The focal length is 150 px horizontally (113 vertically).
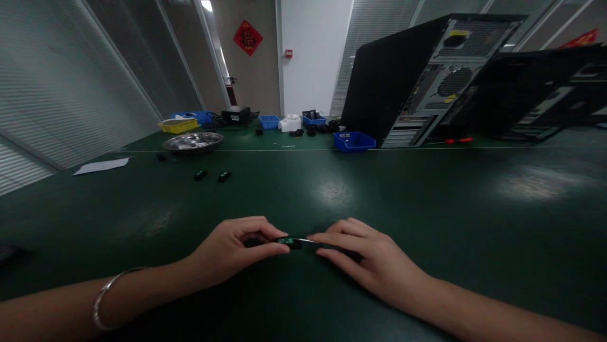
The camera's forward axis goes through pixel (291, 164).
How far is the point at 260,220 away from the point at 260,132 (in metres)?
0.605

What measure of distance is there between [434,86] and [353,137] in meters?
0.281

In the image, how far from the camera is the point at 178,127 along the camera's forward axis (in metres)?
0.720

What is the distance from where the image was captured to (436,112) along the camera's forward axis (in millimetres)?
481

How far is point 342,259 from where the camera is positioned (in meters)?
0.183

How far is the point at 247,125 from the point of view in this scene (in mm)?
841

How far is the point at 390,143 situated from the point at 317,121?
39.1cm

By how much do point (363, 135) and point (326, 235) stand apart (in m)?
0.542

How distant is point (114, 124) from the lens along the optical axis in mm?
1619

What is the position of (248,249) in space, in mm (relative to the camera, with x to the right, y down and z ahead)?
(-52, 136, 177)

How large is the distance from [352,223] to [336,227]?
0.99 inches

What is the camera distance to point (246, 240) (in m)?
0.221

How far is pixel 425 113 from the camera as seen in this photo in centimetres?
47.9

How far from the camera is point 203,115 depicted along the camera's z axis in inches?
34.87

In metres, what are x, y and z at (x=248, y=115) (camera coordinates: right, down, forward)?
(-0.265, -0.411, 0.912)

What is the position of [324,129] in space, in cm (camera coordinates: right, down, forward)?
(16.2, -22.8, 71.9)

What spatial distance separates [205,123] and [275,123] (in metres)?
0.407

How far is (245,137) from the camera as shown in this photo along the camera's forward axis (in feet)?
2.264
